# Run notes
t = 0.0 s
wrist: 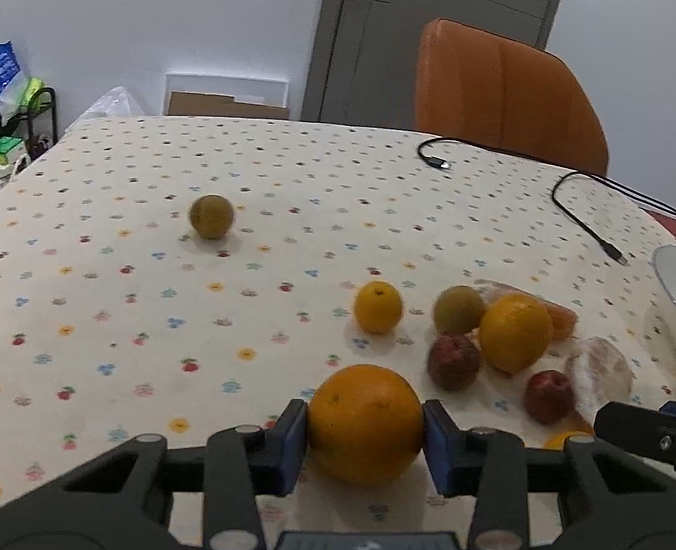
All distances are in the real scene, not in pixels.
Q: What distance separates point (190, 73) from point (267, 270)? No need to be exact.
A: about 1520 millimetres
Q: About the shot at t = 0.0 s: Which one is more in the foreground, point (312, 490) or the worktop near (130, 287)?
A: point (312, 490)
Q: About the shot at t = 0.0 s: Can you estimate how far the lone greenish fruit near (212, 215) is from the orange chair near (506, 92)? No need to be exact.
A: about 621 millimetres
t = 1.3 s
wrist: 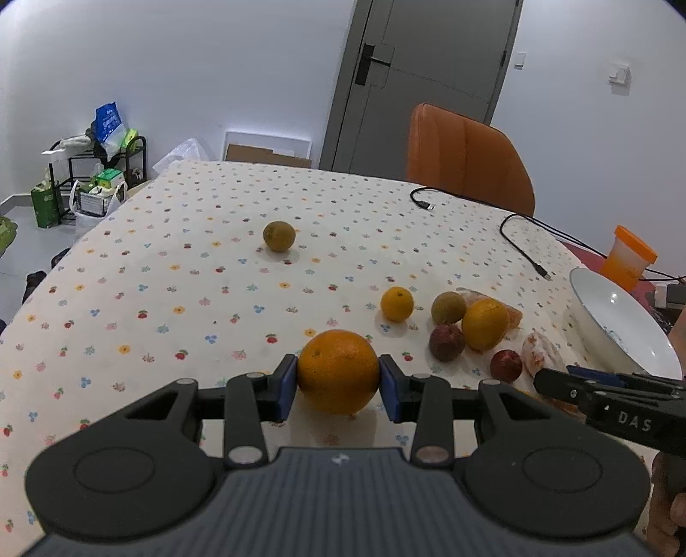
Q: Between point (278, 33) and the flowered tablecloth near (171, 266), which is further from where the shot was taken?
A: point (278, 33)
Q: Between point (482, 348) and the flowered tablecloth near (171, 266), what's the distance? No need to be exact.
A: about 243 millimetres
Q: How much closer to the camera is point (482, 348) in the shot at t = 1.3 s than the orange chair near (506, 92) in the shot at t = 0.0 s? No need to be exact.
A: 472 millimetres
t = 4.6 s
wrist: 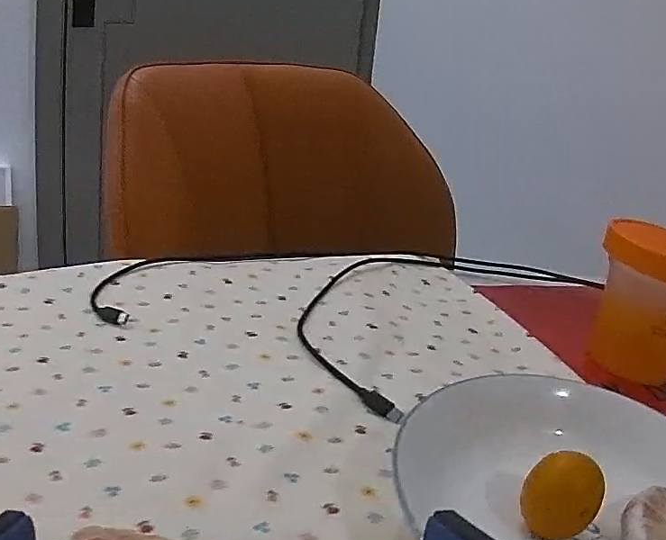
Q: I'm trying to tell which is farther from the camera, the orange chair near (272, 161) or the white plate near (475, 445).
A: the orange chair
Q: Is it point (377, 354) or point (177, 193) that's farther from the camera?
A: point (177, 193)
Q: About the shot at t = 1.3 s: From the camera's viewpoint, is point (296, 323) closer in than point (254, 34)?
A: yes
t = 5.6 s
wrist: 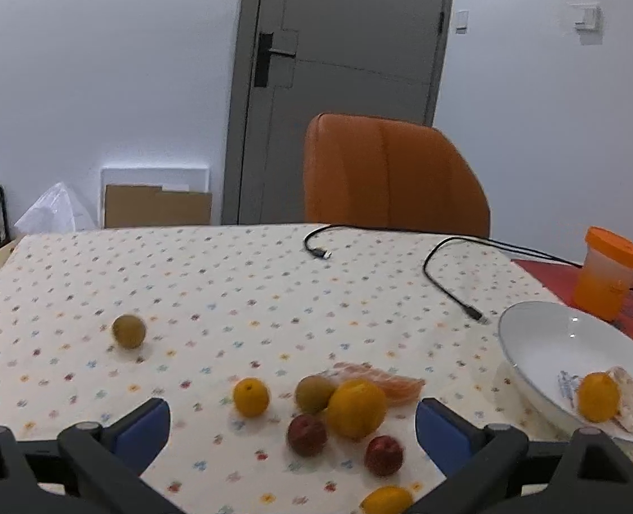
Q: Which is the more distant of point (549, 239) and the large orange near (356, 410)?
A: point (549, 239)
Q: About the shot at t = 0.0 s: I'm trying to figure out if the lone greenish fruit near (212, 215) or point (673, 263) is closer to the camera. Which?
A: the lone greenish fruit near (212, 215)
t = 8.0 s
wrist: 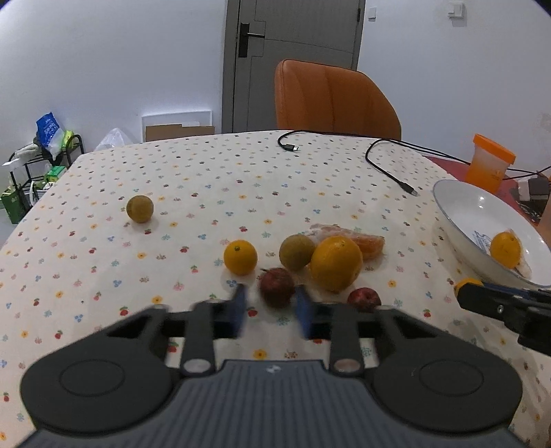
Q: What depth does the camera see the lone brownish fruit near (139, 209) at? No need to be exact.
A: about 214 millimetres
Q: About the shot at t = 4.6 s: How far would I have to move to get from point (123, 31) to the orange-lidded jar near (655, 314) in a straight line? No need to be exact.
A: about 1434 millimetres
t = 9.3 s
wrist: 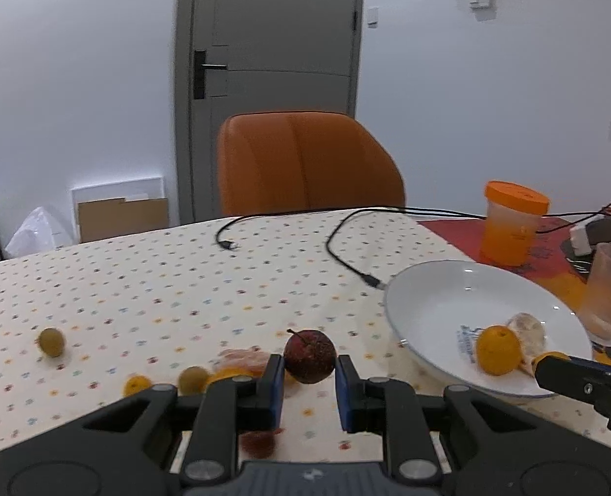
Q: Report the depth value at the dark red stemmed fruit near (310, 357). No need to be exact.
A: about 140 millimetres
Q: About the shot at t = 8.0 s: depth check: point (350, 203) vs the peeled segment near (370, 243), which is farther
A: point (350, 203)
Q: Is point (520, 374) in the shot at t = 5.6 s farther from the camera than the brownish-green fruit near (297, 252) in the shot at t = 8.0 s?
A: yes
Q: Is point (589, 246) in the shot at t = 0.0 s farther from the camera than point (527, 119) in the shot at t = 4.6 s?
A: no
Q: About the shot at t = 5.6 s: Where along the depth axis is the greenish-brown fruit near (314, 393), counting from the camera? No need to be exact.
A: about 256 millimetres
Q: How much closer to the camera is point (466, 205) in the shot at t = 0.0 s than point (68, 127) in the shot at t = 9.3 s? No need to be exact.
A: 953 millimetres
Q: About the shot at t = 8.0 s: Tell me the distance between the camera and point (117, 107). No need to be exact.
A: about 1267 millimetres
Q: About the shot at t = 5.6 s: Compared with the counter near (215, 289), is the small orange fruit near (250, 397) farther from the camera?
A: no
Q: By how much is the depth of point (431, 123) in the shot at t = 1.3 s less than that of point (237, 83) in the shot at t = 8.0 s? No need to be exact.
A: 813 millimetres
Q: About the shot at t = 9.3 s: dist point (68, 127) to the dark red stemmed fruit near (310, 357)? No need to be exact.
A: about 1707 millimetres
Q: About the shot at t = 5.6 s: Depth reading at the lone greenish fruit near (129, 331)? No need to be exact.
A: about 292 millimetres
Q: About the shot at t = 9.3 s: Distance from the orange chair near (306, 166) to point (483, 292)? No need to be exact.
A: about 503 millimetres
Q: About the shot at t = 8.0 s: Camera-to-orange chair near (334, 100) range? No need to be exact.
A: about 638 millimetres
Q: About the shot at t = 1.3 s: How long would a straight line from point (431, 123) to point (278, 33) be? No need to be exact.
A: about 1189 millimetres
